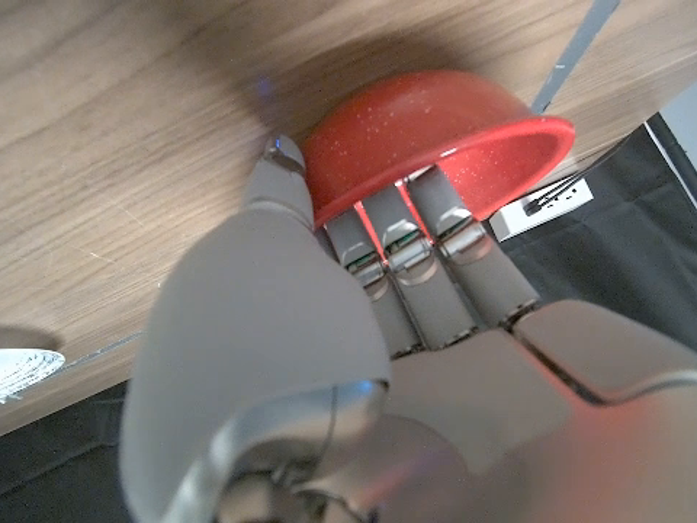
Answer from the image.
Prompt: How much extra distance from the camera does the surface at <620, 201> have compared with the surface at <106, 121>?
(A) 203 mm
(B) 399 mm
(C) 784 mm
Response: B

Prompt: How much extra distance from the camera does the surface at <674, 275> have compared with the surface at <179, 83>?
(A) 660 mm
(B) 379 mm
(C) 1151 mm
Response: B

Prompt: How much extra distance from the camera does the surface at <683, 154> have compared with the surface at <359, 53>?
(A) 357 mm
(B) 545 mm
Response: A

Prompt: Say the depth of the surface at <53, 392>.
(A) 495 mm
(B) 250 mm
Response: A

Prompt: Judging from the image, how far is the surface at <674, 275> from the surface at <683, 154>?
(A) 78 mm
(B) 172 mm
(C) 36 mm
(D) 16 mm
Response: B

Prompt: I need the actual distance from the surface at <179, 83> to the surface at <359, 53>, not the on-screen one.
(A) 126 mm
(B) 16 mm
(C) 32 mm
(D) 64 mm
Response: D

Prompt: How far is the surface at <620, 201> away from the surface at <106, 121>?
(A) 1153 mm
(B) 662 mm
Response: B

